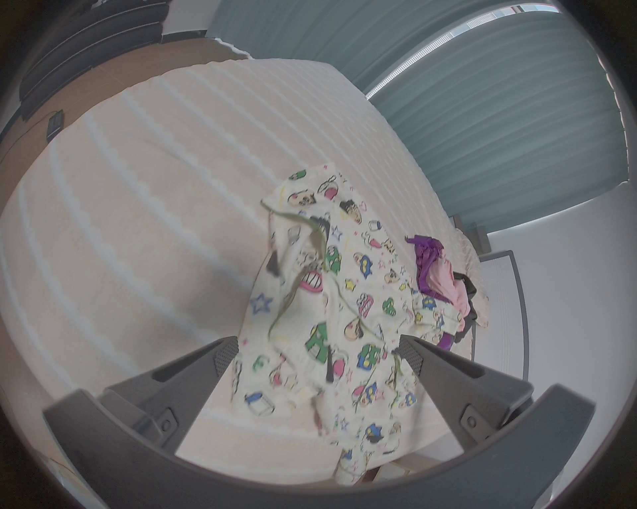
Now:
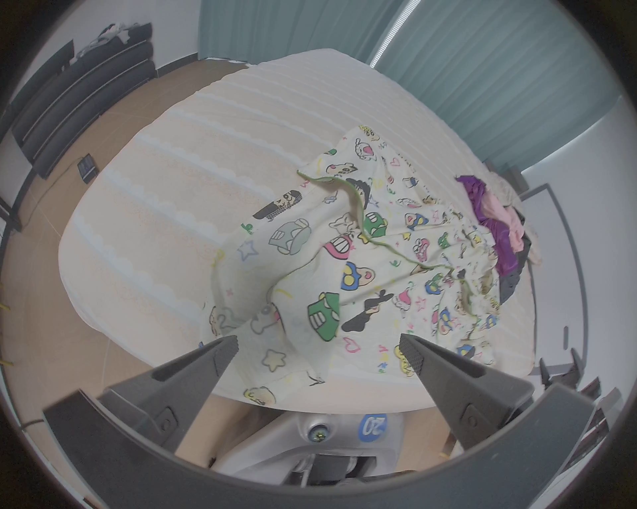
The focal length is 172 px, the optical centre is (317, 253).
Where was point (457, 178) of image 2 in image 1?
[409, 239]
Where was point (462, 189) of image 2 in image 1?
[412, 252]
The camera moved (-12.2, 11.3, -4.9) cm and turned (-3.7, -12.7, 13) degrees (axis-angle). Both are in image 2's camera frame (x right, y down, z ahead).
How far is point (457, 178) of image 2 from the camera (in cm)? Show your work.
Same point in image 1: (409, 239)
Lens distortion: too large to triangulate
Estimated depth ≈ 45.3 cm
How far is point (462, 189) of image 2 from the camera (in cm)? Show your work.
Same point in image 1: (412, 252)
Lens distortion: too large to triangulate
Estimated depth ≈ 44.9 cm
